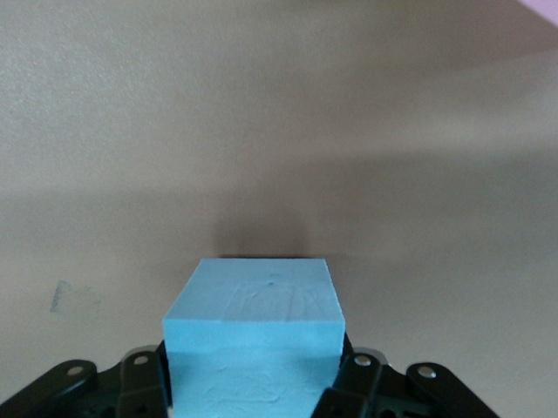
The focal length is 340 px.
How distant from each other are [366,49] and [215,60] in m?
0.069

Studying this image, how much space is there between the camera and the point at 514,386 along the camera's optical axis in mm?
200

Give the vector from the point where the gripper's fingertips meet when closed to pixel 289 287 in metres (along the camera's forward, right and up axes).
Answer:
(-0.030, 0.014, 0.032)

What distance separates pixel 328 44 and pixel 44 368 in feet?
0.752

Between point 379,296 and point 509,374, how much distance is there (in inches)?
3.81

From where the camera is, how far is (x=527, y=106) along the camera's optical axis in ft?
0.528

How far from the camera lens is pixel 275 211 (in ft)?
0.558

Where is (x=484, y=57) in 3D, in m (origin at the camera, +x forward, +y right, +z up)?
(0.155, 0.094, 0.072)

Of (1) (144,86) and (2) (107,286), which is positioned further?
(2) (107,286)

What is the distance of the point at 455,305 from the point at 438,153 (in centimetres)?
8.5

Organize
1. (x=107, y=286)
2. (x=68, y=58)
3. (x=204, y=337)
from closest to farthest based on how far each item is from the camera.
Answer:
(x=204, y=337) < (x=68, y=58) < (x=107, y=286)

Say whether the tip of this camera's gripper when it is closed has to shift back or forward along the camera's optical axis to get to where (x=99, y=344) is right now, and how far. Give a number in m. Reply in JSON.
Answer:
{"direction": "forward", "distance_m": 0.022}

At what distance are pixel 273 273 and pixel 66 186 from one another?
4.36 inches

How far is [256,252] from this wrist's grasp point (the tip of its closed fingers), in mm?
43

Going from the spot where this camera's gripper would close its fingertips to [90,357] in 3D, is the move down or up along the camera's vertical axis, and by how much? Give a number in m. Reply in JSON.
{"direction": "down", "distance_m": 0.019}

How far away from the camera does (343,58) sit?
0.504 ft

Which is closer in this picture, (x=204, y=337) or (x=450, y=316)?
(x=204, y=337)

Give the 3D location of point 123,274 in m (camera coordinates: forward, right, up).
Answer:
(0.176, -0.083, -0.032)

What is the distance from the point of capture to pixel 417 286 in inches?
7.18

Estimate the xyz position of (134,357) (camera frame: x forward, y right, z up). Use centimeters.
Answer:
(11.5, -5.0, -5.0)

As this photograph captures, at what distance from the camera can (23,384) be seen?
0.192 metres

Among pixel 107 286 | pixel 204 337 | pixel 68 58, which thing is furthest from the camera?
pixel 107 286

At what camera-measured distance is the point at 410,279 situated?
18.1 cm

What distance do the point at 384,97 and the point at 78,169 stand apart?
15.1cm

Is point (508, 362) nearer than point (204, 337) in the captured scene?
No

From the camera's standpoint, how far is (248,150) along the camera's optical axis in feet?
0.534

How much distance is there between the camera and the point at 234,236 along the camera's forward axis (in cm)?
17.3
